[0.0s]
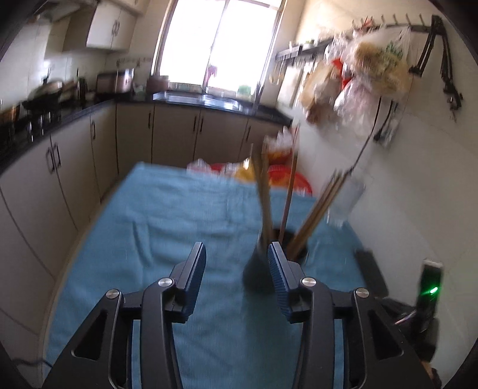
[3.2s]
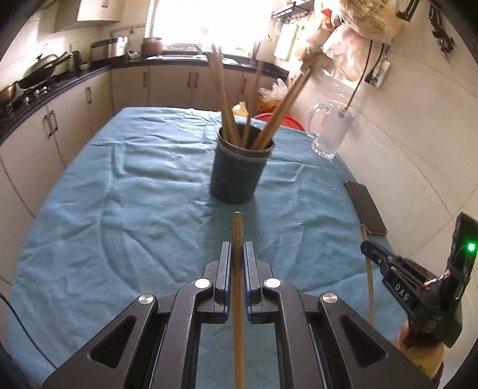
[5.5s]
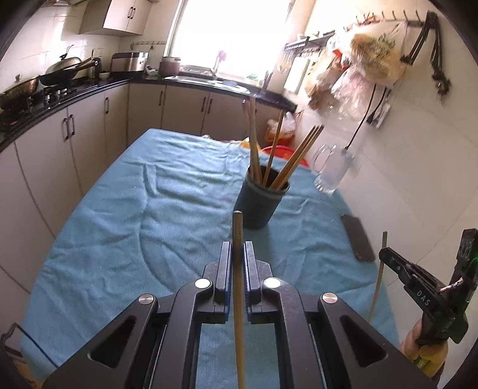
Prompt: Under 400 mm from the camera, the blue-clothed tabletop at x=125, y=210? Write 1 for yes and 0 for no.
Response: 1

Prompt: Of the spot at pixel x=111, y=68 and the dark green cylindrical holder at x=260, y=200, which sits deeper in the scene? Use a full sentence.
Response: In terms of distance to the camera, between the spot at pixel x=111, y=68 and the dark green cylindrical holder at x=260, y=200 the larger belongs to the spot at pixel x=111, y=68.

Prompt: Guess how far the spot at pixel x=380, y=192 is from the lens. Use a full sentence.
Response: The camera is separated from the spot at pixel x=380, y=192 by 514 mm.

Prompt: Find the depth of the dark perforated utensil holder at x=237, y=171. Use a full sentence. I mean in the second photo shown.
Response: The dark perforated utensil holder at x=237, y=171 sits 242 mm from the camera.

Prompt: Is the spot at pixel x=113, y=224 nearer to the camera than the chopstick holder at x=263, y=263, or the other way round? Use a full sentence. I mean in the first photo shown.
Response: Out of the chopstick holder at x=263, y=263 and the spot at pixel x=113, y=224, closest to the camera is the chopstick holder at x=263, y=263.

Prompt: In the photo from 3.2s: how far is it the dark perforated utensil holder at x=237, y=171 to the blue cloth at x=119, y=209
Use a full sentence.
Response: distance from the dark perforated utensil holder at x=237, y=171 to the blue cloth at x=119, y=209 is roughly 182 mm

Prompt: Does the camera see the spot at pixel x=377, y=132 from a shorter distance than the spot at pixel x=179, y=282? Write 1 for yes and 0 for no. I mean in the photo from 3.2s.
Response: 0

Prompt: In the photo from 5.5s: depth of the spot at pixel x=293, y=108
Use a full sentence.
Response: The spot at pixel x=293, y=108 lies at roughly 1358 mm from the camera.

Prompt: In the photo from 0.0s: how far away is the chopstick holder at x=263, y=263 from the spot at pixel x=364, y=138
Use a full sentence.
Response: The chopstick holder at x=263, y=263 lies at a distance from the spot at pixel x=364, y=138 of about 666 mm.

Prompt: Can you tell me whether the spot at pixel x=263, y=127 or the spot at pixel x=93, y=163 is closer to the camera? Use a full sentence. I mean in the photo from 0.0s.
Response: Of the spot at pixel x=263, y=127 and the spot at pixel x=93, y=163, the camera is closer to the spot at pixel x=93, y=163.

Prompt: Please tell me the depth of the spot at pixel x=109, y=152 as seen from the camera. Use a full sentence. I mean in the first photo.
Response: From the look of it, the spot at pixel x=109, y=152 is 1233 mm from the camera.

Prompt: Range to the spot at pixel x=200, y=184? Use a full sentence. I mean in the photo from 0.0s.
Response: The estimated depth of the spot at pixel x=200, y=184 from the camera is 508 mm.

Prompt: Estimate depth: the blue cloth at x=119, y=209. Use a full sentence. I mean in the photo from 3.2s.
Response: The blue cloth at x=119, y=209 sits 232 mm from the camera.

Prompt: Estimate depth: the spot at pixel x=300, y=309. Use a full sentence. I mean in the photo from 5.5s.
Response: The spot at pixel x=300, y=309 has a depth from the camera of 62 mm.

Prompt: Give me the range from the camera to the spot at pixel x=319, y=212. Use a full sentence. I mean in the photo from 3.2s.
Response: In camera coordinates, the spot at pixel x=319, y=212 has a depth of 322 mm.

